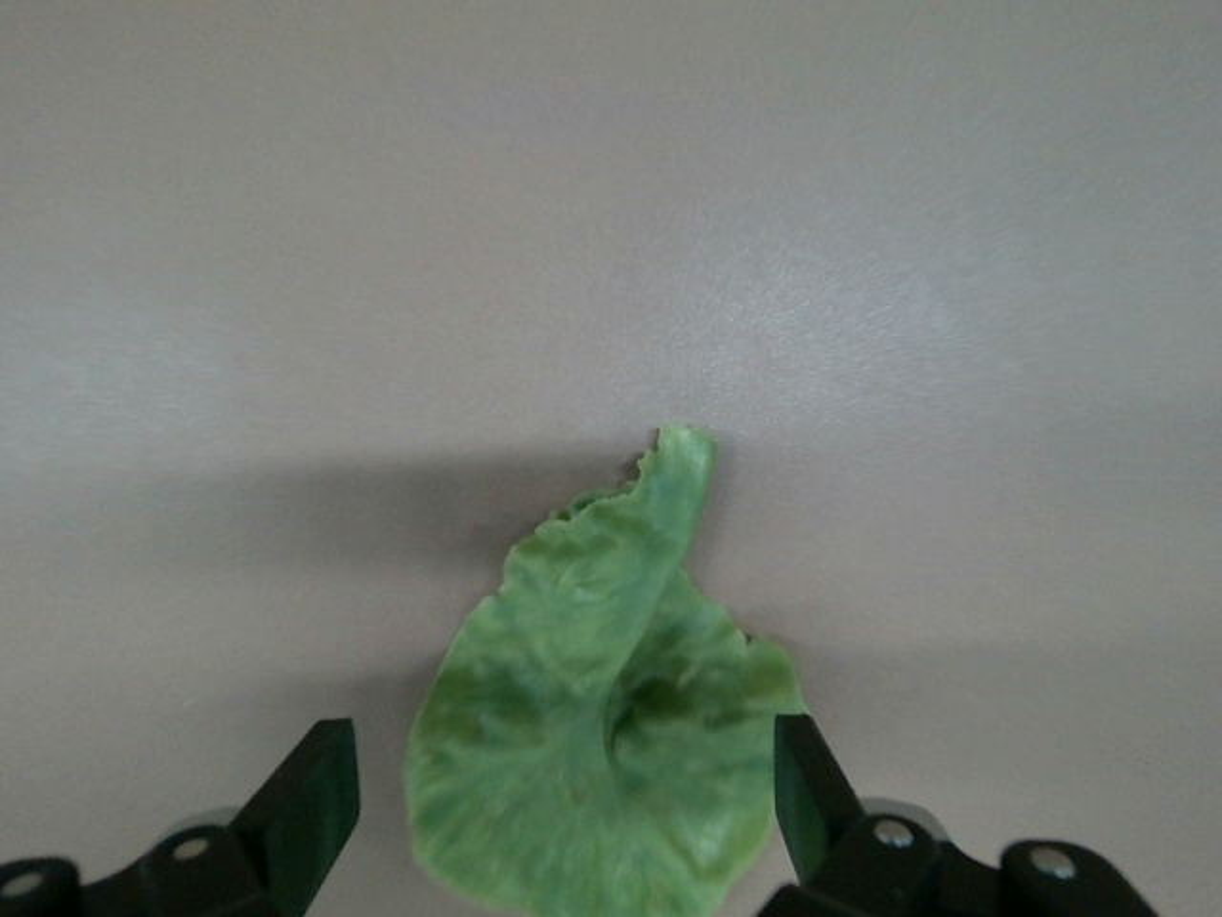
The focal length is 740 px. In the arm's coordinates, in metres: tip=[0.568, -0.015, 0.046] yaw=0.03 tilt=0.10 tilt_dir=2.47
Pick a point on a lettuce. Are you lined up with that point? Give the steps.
Lettuce: pixel (602, 747)
Going straight down, the gripper lands at: (581, 687)
Gap right in the image ≈ 0.005 m
Gap up in the image ≈ -0.016 m
Image right, in the arm's axes = (cos(yaw), sin(yaw)) = (cos(0.03), sin(0.03)) = (1.000, 0.030)
Image up, in the arm's axes = (-sin(yaw), cos(yaw)) = (-0.030, 1.000)
Move = gap right × image right + gap up × image up = 0.005 × (1.000, 0.030) + (-0.016) × (-0.030, 1.000) = (0.005, -0.016) m
Goal = tip + move = (0.568, -0.015) + (0.005, -0.016) = (0.573, -0.031) m
Distance to move = √(0.005² + (-0.016)²) = 0.017 m
Lined up (within 0.02 m)? 0.017 < 0.02, so yes
